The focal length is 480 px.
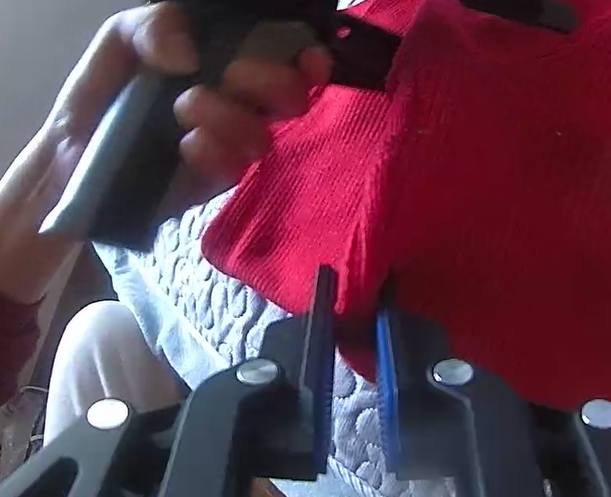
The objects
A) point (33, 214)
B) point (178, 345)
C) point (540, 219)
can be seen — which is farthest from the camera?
point (178, 345)

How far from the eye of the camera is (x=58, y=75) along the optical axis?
1143 mm

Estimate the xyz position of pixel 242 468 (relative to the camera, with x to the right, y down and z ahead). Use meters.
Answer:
(-0.010, 0.035, 0.070)

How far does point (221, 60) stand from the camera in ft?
0.55

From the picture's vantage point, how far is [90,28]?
113.7 cm

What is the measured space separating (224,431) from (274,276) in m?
0.23

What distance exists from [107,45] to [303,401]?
16.5 cm

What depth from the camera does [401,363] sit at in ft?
0.29

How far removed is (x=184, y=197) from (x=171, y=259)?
239 millimetres

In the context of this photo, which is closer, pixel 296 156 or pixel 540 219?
pixel 540 219

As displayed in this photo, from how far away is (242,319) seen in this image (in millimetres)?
327

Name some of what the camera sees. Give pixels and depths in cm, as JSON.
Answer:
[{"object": "pale trouser leg", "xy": [91, 370], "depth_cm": 39.2}]

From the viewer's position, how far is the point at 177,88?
0.17m

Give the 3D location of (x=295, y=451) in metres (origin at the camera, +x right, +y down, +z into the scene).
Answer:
(-0.002, 0.035, 0.078)

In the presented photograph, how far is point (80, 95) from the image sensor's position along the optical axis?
181 millimetres

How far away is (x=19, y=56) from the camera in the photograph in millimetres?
1059

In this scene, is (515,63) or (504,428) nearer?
(504,428)

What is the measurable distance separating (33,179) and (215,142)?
0.358 ft
